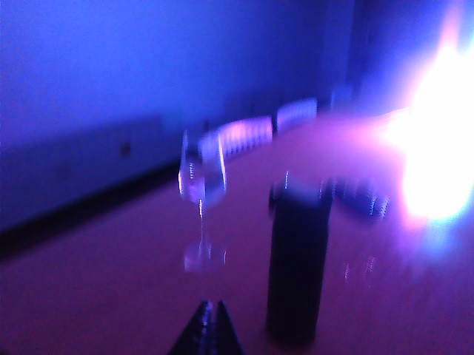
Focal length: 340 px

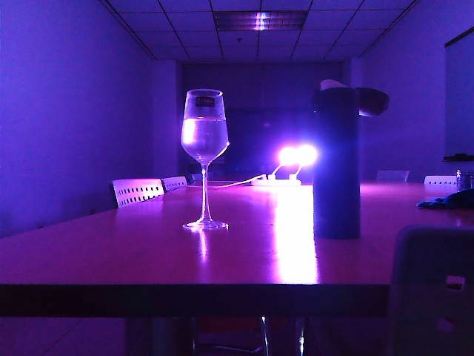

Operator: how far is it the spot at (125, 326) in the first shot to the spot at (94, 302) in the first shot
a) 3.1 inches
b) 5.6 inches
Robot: a)
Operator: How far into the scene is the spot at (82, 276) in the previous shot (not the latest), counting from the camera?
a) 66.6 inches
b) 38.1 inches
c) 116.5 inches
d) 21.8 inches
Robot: d)
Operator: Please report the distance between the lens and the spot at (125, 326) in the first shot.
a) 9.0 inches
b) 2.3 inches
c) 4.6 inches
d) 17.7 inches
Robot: d)
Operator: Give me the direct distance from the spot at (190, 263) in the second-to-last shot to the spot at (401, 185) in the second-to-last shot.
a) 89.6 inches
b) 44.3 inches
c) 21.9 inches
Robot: c)
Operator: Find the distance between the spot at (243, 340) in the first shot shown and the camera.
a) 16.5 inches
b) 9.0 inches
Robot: a)
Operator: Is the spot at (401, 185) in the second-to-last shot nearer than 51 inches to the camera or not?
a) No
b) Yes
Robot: b)
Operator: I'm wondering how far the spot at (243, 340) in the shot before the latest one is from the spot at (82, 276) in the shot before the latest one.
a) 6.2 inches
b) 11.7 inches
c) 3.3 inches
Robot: b)
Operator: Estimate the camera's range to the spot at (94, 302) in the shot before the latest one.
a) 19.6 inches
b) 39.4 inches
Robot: a)
